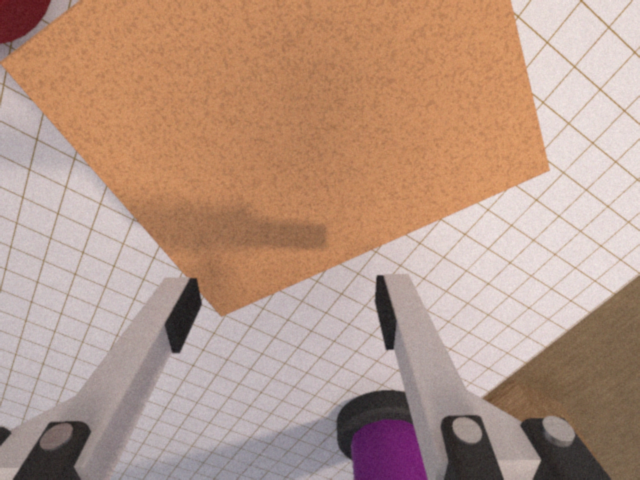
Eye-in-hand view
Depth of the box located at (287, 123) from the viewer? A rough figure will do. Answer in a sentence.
The range from the camera to the box located at (287, 123) is 0.12 meters.
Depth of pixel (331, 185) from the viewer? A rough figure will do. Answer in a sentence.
The range from the camera to pixel (331, 185) is 0.13 meters.
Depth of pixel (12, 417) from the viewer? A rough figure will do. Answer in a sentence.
The range from the camera to pixel (12, 417) is 0.34 meters.
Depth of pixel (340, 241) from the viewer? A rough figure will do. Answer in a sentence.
The range from the camera to pixel (340, 241) is 0.14 meters.
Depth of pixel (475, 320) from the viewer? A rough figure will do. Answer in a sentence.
The range from the camera to pixel (475, 320) is 0.28 meters.
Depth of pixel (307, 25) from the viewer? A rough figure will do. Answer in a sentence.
The range from the camera to pixel (307, 25) is 0.10 meters.
